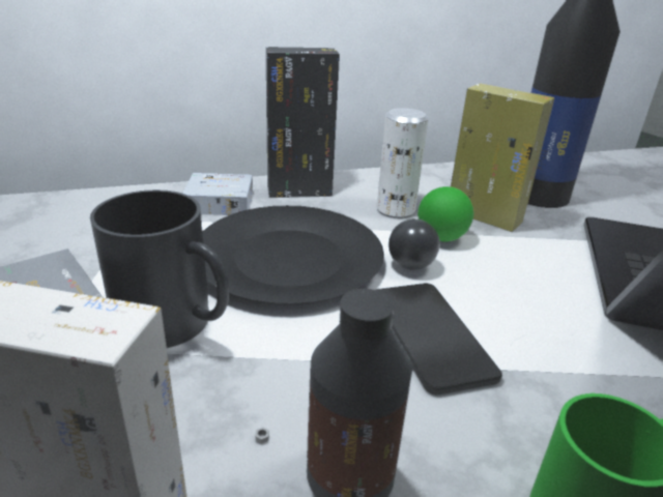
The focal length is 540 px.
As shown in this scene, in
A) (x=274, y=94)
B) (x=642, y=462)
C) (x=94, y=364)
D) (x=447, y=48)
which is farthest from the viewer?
(x=447, y=48)

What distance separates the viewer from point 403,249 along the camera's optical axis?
1.861 ft

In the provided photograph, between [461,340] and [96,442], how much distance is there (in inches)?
13.24

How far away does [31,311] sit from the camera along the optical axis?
8.91 inches

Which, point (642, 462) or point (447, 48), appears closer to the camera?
point (642, 462)

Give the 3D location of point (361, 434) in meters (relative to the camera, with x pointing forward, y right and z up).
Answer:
(0.305, 0.017, -0.106)

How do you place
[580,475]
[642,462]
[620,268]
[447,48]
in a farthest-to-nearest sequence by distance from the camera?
[447,48], [620,268], [642,462], [580,475]

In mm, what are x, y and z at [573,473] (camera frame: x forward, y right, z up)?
(300, 136, -126)

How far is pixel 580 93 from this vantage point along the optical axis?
0.678m

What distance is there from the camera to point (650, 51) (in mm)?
1019

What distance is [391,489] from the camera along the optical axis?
0.353m

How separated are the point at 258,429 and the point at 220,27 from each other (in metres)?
0.604

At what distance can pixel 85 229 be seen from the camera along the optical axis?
64.4 cm

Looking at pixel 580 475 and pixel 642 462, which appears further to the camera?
pixel 642 462

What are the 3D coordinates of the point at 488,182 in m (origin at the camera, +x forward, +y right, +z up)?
(0.683, 0.200, 0.084)

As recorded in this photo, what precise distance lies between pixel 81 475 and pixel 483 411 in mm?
296

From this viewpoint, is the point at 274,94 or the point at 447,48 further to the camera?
the point at 447,48

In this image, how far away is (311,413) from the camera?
325mm

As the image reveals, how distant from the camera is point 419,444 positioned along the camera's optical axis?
0.392 m

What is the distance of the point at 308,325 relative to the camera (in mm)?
505

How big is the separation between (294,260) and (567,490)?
362 millimetres

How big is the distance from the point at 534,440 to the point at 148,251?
1.071 ft

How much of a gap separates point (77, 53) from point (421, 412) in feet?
2.169
